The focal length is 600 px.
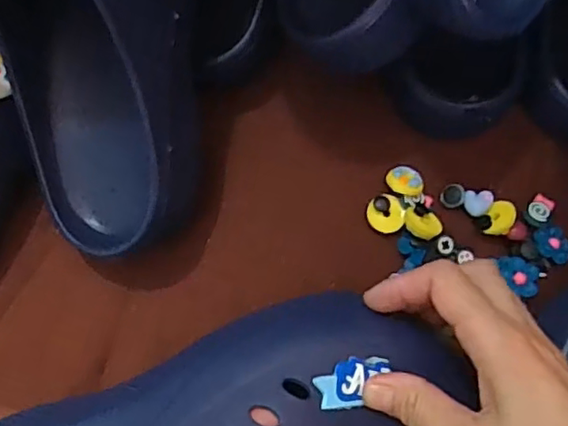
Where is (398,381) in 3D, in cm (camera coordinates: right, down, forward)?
(5.1, 7.6, 27.2)

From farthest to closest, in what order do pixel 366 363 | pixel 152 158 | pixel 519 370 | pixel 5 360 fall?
pixel 5 360 > pixel 152 158 > pixel 366 363 > pixel 519 370

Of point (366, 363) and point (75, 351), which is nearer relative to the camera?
point (366, 363)

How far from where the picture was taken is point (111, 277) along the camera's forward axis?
381 millimetres

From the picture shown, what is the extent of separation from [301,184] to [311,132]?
38mm

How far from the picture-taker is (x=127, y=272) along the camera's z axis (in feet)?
1.25

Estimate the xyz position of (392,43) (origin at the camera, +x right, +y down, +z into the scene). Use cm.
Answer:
(5.8, -9.1, 32.4)

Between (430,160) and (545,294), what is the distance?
4.28 inches

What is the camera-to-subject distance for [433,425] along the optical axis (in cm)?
25.1

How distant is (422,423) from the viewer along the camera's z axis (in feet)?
0.84

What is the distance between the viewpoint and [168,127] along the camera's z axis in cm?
32.0

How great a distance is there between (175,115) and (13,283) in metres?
0.16

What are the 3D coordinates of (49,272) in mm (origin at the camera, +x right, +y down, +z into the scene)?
(-148, 38, 382)

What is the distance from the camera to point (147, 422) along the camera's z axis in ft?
0.84

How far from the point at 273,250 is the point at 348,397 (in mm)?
132

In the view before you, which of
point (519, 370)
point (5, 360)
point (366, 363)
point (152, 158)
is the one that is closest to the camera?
point (519, 370)

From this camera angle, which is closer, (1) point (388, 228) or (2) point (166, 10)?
(2) point (166, 10)

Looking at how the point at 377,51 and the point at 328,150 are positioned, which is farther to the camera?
the point at 328,150

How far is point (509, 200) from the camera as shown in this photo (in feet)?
1.26

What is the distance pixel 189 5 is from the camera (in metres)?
0.33

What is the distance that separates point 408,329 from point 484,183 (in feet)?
0.46

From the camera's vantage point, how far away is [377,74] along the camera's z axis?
41.2cm
